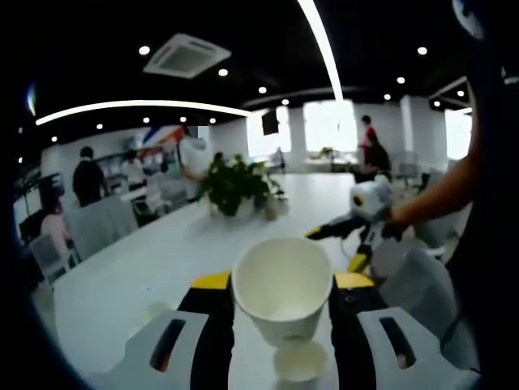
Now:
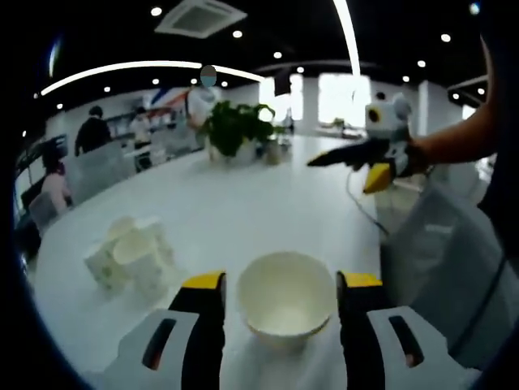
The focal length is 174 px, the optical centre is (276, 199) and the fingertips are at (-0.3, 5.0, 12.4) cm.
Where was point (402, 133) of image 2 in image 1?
[382, 214]
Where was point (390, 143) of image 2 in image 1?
[371, 225]
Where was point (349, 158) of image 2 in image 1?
[337, 231]
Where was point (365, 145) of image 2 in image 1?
[350, 221]
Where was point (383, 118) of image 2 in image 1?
[365, 202]
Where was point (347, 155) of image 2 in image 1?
[335, 229]
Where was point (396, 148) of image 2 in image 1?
[374, 231]
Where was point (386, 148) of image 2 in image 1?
[366, 231]
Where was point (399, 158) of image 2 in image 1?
[376, 243]
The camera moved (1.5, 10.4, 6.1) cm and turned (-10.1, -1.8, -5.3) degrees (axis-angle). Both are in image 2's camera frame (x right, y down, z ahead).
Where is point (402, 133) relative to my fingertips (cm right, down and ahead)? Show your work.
Match in image 1: (382, 214)
Lens distortion: too large to triangulate
Estimated depth: about 20.4 cm
Right of the camera: about 19.7 cm
Down from the camera: about -10.3 cm
From the fingertips = (right, down, depth) - fingertips = (19.7, -10.3, 20.4) - (-0.3, 5.0, 12.4) = (20.0, -15.3, 8.0) cm
Would the fingertips close on that exact spot? no
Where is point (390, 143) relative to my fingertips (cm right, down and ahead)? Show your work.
Match in image 1: (371, 225)
Lens distortion: too large to triangulate
Estimated depth: about 22.4 cm
Right of the camera: about 18.3 cm
Down from the camera: about -9.0 cm
From the fingertips = (right, down, depth) - fingertips = (18.3, -9.0, 22.4) - (-0.3, 5.0, 12.4) = (18.6, -14.0, 10.0) cm
Would the fingertips close on that exact spot? no
